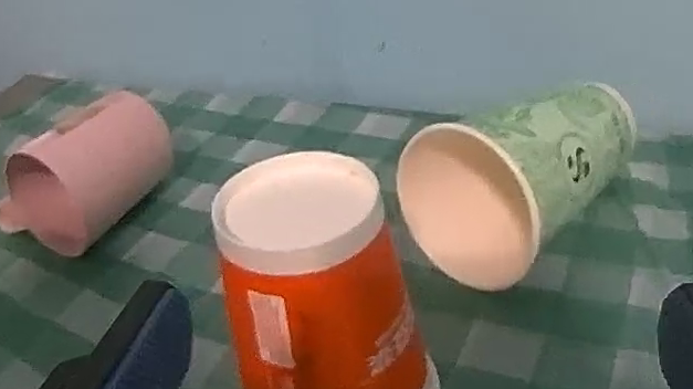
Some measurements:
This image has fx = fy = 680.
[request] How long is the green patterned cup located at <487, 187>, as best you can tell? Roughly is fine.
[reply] Maybe 125 millimetres.
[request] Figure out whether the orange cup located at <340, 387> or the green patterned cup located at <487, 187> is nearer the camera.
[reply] The orange cup, it seems.
